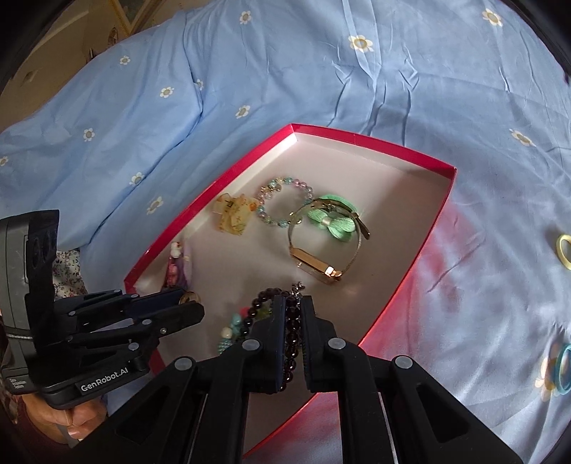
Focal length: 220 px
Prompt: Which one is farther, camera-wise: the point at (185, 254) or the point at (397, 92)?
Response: The point at (397, 92)

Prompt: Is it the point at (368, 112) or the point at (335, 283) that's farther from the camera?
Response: The point at (368, 112)

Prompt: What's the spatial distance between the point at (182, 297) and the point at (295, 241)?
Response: Roughly 10.9 cm

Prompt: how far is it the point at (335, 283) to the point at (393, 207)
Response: Roughly 8.5 cm

